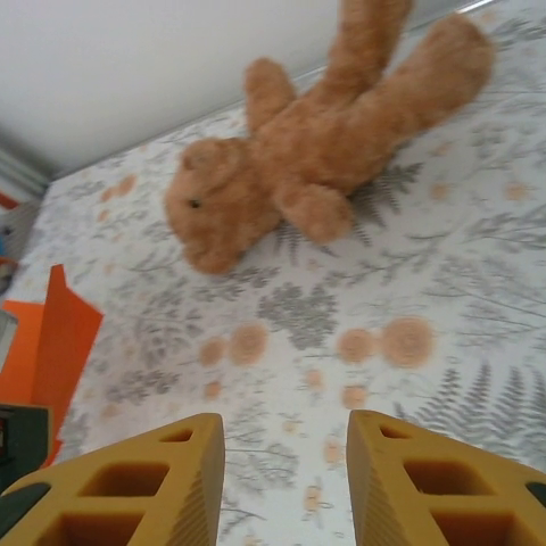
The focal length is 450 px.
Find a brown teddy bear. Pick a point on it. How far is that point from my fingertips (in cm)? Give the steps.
Where the fingertips would meet: pixel (286, 435), depth ≈ 9.4 cm
Brown teddy bear: pixel (316, 145), depth ≈ 36.5 cm
Ahead = object depth - fingertip depth = 36.5 - 9.4 = 27.1 cm
Right of the fingertips ≈ 2.7 cm
Down from the fingertips ≈ -13.8 cm
Distance = √(ahead² + right² + down²) = √(27.1² + 2.7² + (-13.8)²) = 30.5 cm
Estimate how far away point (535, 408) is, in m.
0.273
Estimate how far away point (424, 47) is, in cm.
30.9
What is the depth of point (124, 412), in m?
0.457
